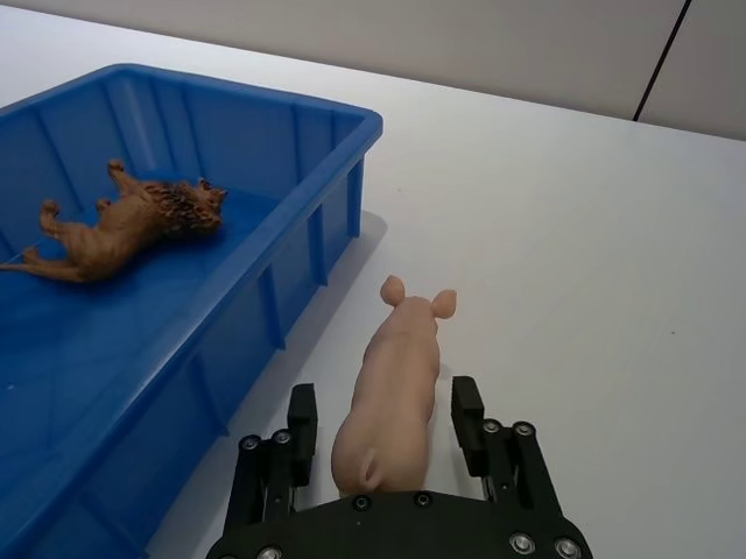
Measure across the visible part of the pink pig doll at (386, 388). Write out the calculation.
Real size: about 2.8 cm
Endpoints: (356, 383), (434, 396)
Apparent size = sqrt((434 - 356)^2 + (396 - 383)^2) = 79 px
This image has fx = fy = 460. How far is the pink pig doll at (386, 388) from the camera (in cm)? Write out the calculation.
Distance = focal length * real size / apparent size = 460 * 2.8 / 79 = 16.3 cm
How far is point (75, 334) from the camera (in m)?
0.22
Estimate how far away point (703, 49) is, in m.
0.39
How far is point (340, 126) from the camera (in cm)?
25.3
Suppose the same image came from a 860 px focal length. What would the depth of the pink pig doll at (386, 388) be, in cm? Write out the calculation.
Distance = focal length * real size / apparent size = 860 * 2.8 / 79 = 30.5 cm
